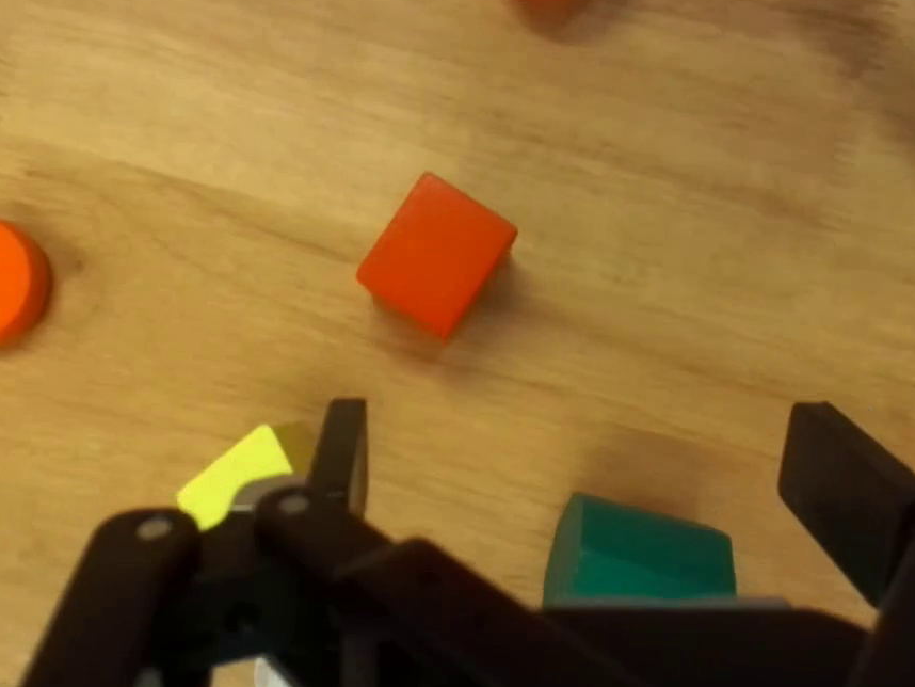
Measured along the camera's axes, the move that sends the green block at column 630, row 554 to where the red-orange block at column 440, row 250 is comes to 0.044 m to the left, 0.072 m up and 0.008 m forward.
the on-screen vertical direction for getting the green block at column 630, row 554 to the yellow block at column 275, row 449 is up
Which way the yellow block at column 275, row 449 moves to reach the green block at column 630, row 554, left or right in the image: right.
